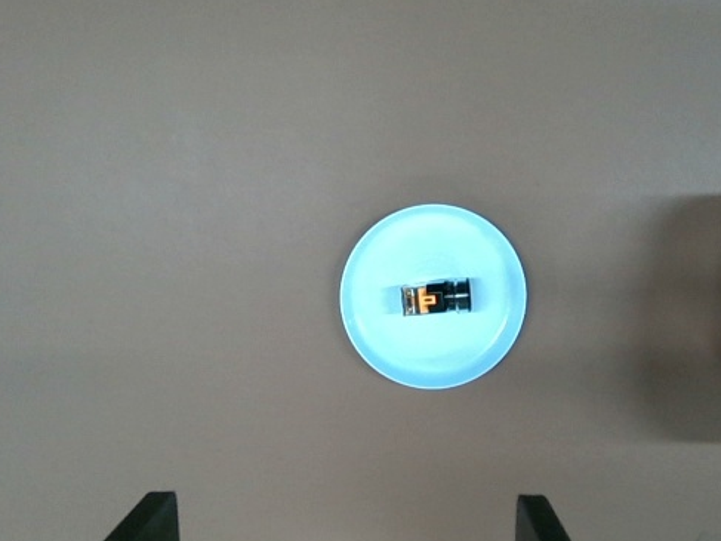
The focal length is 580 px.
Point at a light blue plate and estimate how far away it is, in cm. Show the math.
Pixel: (433, 242)
Opposite edges: (367, 362), (498, 231)
Size in the image = sqrt((498 - 367)^2 + (362 - 231)^2) = 185 px
Actual size ≈ 18.6 cm
Depth = focal length * actual size / size in the image = 580 * 18.6 / 185 = 58.3 cm
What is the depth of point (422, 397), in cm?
60.7
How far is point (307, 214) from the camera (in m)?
0.58
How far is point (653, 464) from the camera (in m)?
0.61
